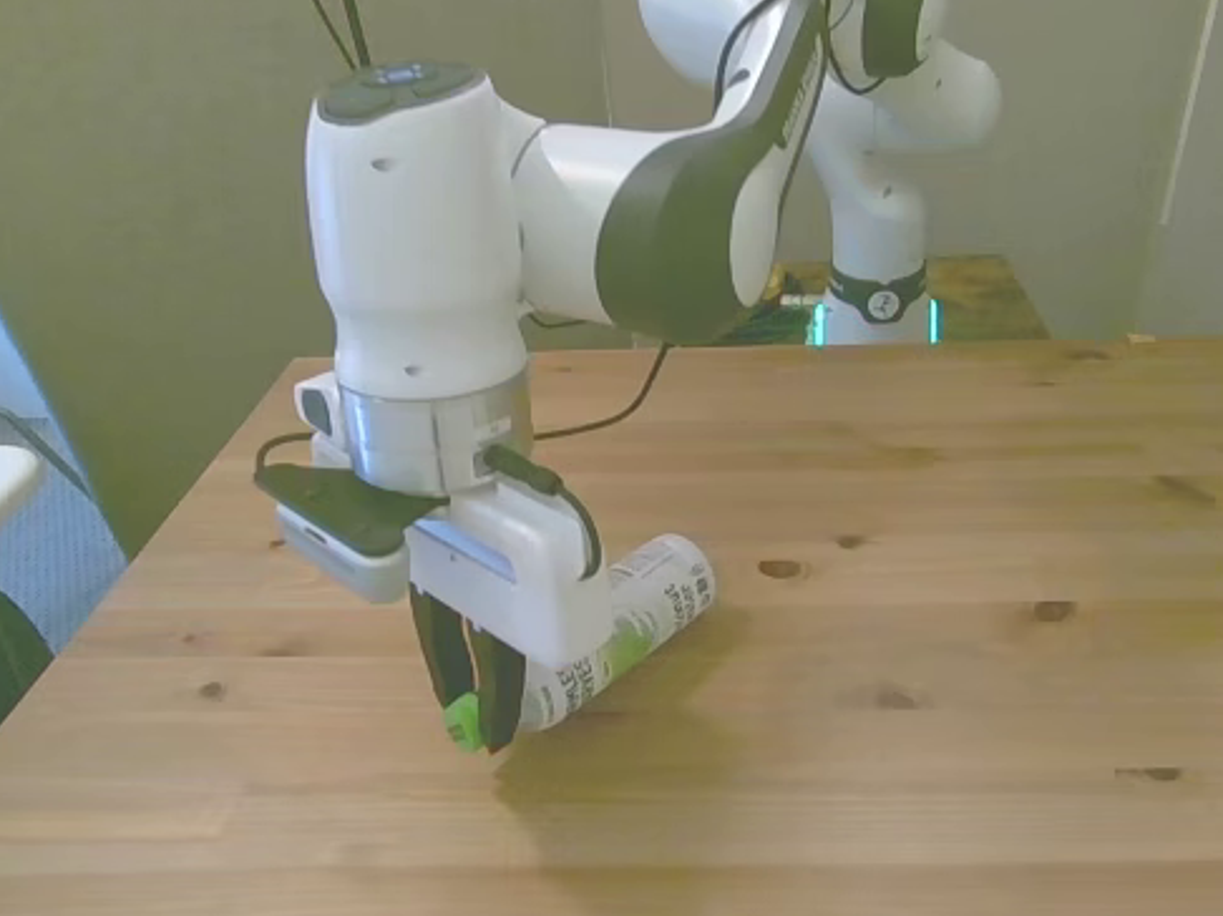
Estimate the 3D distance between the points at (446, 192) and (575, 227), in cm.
7.0
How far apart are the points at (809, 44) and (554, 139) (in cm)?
16.4
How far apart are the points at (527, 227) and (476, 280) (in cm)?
5.6
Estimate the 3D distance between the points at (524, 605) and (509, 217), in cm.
17.3
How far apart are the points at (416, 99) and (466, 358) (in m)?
0.109
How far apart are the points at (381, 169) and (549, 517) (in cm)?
16.1
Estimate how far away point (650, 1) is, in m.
0.608
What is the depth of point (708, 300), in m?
0.454
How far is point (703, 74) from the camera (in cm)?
61.3
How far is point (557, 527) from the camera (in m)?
0.438
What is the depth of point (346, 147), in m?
0.395
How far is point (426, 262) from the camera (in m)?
0.408
